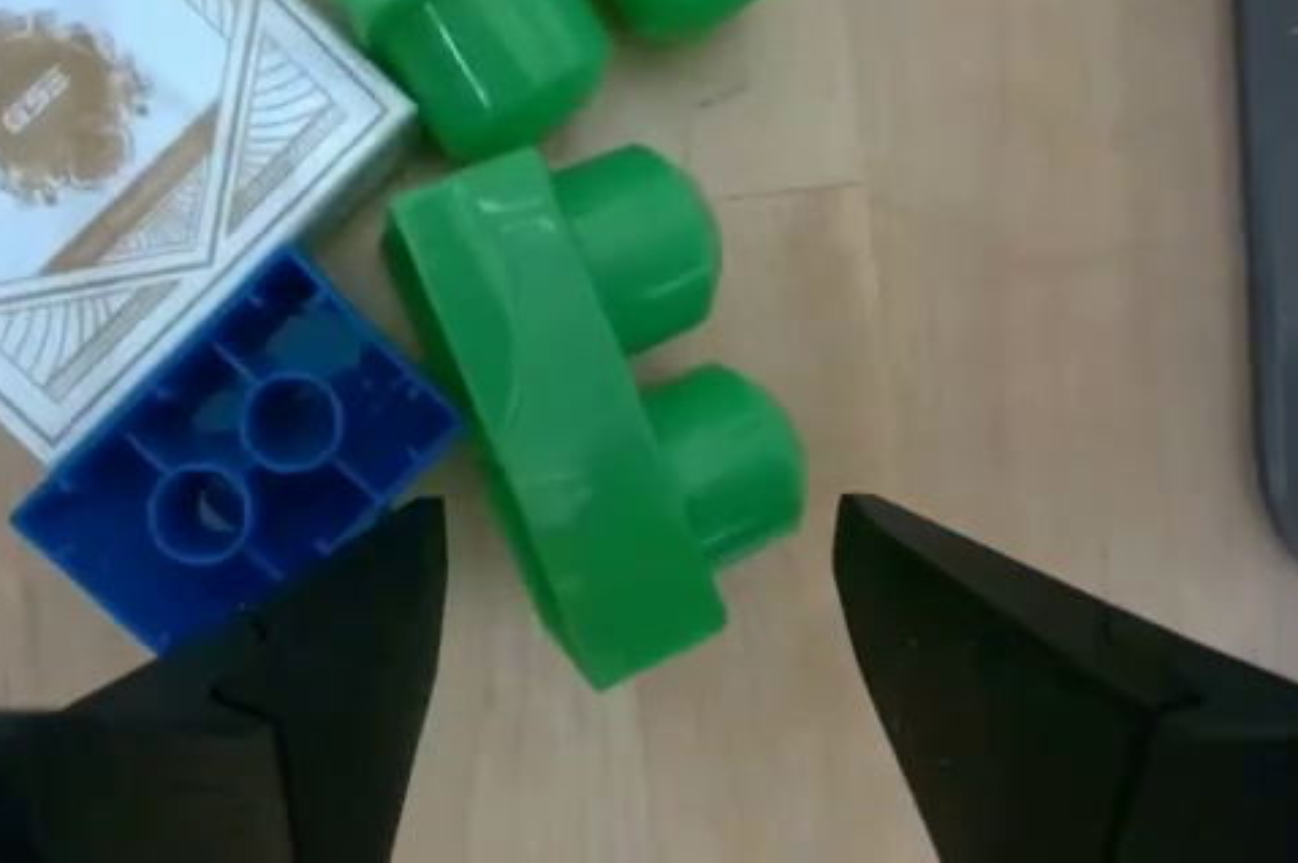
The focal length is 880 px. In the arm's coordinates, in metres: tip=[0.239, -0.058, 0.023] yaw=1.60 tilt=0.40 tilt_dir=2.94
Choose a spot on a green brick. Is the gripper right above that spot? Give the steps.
Green brick: pixel (590, 443)
Going straight down, the gripper lands at: (637, 528)
Gap right in the image ≈ -0.008 m
Gap up in the image ≈ 0.011 m
Image right, in the arm's axes = (cos(yaw), sin(yaw)) = (cos(1.60), sin(1.60)) = (-0.029, 1.000)
Image up, in the arm's axes = (-sin(yaw), cos(yaw)) = (-1.000, -0.029)
Move = gap right × image right + gap up × image up = -0.008 × (-0.029, 1.000) + 0.011 × (-1.000, -0.029) = (-0.011, -0.008) m
Goal = tip + move = (0.239, -0.058) + (-0.011, -0.008) = (0.228, -0.066) m
Distance to move = √((-0.011)² + (-0.008)²) = 0.014 m
Lined up (within 0.02 m)? 0.014 < 0.02, so yes
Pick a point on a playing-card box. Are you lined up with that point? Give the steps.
Playing-card box: pixel (9, 104)
Going straight down, the gripper lands at: (637, 528)
Gap right in the image ≈ -0.077 m
Gap up in the image ≈ 0.051 m
Image right, in the arm's axes = (cos(yaw), sin(yaw)) = (cos(1.60), sin(1.60)) = (-0.029, 1.000)
Image up, in the arm's axes = (-sin(yaw), cos(yaw)) = (-1.000, -0.029)
Move = gap right × image right + gap up × image up = -0.077 × (-0.029, 1.000) + 0.051 × (-1.000, -0.029) = (-0.049, -0.078) m
Goal = tip + move = (0.239, -0.058) + (-0.049, -0.078) = (0.190, -0.136) m
Distance to move = √((-0.049)² + (-0.078)²) = 0.092 m
Lined up (within 0.02 m)? 0.092 ≥ 0.02, so no
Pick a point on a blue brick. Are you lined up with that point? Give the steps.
Blue brick: pixel (234, 465)
Going straight down, the gripper lands at: (637, 528)
Gap right in the image ≈ -0.049 m
Gap up in the image ≈ 0.008 m
Image right, in the arm's axes = (cos(yaw), sin(yaw)) = (cos(1.60), sin(1.60)) = (-0.029, 1.000)
Image up, in the arm's axes = (-sin(yaw), cos(yaw)) = (-1.000, -0.029)
Move = gap right × image right + gap up × image up = -0.049 × (-0.029, 1.000) + 0.008 × (-1.000, -0.029) = (-0.007, -0.049) m
Goal = tip + move = (0.239, -0.058) + (-0.007, -0.049) = (0.232, -0.107) m
Distance to move = √((-0.007)² + (-0.049)²) = 0.049 m
Lined up (within 0.02 m)? 0.049 ≥ 0.02, so no
